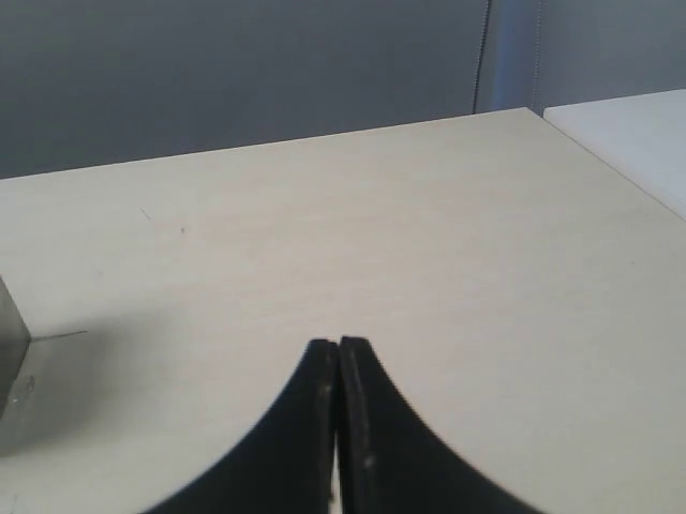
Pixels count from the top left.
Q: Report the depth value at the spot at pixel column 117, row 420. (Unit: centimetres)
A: 33.3 centimetres
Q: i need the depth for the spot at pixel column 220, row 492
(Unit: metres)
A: 0.063 metres
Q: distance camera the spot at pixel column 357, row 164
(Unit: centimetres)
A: 60.0 centimetres
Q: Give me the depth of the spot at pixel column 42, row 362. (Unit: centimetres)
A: 37.8 centimetres
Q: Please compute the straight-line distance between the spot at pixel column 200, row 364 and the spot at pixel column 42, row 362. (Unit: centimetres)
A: 11.6 centimetres
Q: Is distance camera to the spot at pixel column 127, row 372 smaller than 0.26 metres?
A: no
